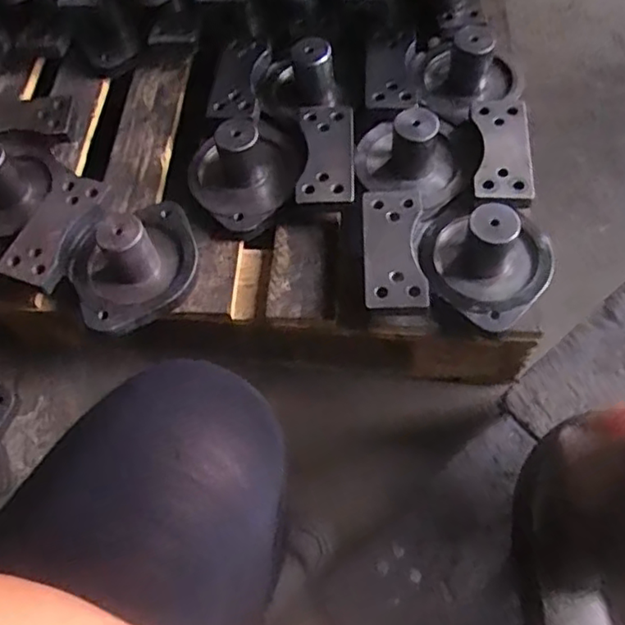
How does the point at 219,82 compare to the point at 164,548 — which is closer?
the point at 164,548

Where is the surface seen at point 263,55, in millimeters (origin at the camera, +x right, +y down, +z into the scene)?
(-62, -328, 813)

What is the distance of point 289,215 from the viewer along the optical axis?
2.350 feet

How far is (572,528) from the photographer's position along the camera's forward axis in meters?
0.298

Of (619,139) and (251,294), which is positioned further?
(619,139)

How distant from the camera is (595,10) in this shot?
3.446 ft

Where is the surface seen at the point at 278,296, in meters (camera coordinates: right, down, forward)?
(-0.037, -0.017, 0.697)

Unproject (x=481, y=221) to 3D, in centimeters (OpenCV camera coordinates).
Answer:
(16.6, -9.0, 62.6)

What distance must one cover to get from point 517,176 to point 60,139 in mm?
556

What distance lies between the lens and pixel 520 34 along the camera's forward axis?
1.095 meters

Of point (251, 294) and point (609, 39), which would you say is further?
point (609, 39)

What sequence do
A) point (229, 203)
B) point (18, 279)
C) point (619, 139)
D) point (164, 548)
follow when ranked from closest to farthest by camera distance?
1. point (164, 548)
2. point (18, 279)
3. point (229, 203)
4. point (619, 139)

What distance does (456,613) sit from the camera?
1.272 ft

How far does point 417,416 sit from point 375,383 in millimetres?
64

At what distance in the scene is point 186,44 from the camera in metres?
0.865

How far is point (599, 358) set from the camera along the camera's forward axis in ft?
1.461

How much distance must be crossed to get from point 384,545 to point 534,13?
1035mm

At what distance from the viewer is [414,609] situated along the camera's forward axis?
0.391m

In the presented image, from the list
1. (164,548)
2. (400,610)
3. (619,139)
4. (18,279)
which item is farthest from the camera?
(619,139)

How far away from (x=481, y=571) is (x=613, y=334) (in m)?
0.192

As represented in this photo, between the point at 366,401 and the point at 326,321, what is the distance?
0.144 metres

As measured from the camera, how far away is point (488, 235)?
62.0 cm

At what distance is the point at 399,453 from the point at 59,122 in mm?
581
